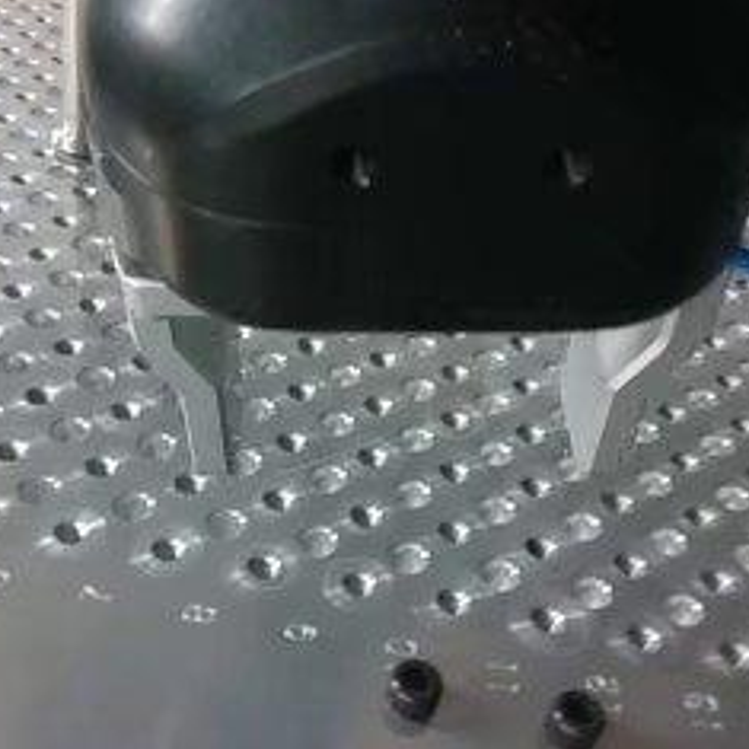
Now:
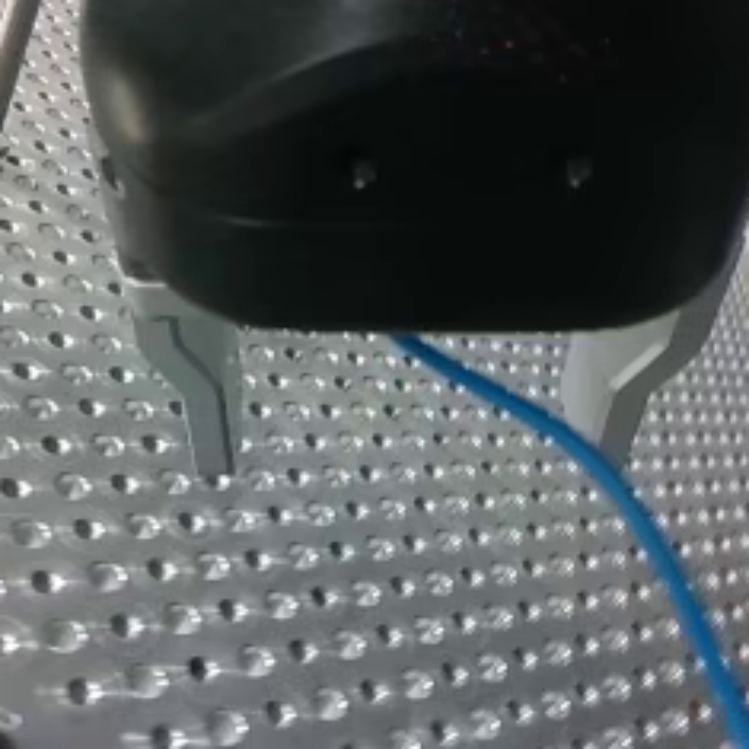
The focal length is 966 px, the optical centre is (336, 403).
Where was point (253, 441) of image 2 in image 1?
hidden
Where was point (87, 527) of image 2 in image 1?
[368, 456]
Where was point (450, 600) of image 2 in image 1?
[719, 411]
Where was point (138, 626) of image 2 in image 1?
[463, 529]
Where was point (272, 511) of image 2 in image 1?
[516, 385]
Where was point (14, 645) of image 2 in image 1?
[370, 581]
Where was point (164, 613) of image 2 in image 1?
[478, 510]
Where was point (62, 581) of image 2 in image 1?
[376, 511]
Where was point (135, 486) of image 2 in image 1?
[387, 404]
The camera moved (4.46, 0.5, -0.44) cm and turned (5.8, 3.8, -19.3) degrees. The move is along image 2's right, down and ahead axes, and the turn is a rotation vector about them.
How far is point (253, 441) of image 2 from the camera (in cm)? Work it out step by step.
Match in image 1: hidden, so can't triangulate
Depth by eye ≈ 29.0 cm
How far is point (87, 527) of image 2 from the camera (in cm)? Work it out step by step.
Match in image 1: (368, 456)
Lens distortion: small
With the camera's turn undone = (368, 456) rotated by (-5.8, -3.8, 19.3) degrees = (269, 550)
Disparity in x = 269 - 87 = 182 px
Pixels from centre = 269 - 336 = -67 px
Depth = (focal length × move right - pixels from centre × move ahead) / disparity = (966 × 4.46 - (-67) × (-0.44)) / 182 = (4308.36 - 29.48) / 182 = 4278.88 / 182 = 23.5 cm
